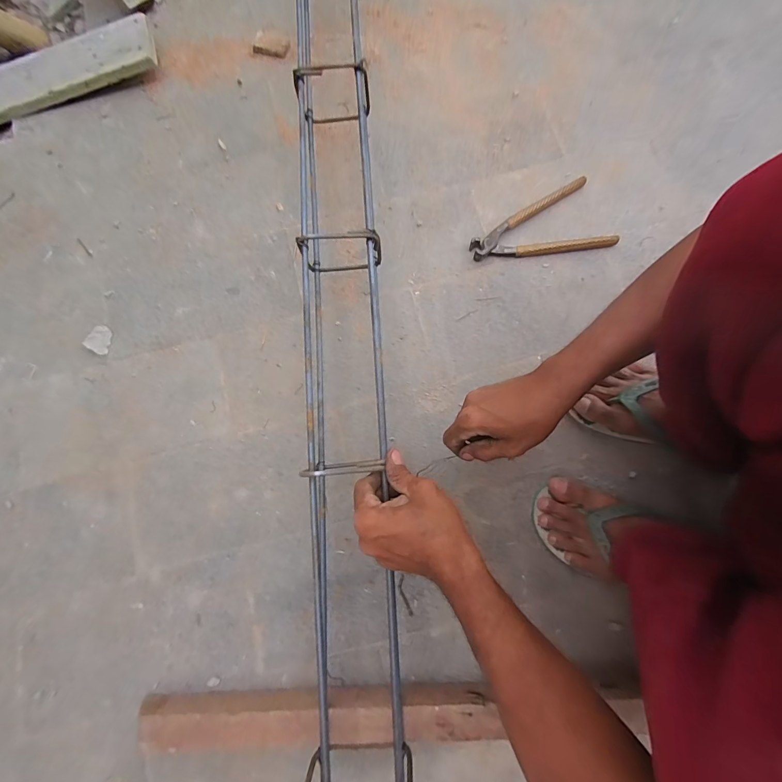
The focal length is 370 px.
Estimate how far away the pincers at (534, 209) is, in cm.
57.2
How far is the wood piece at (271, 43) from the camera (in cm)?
66.9
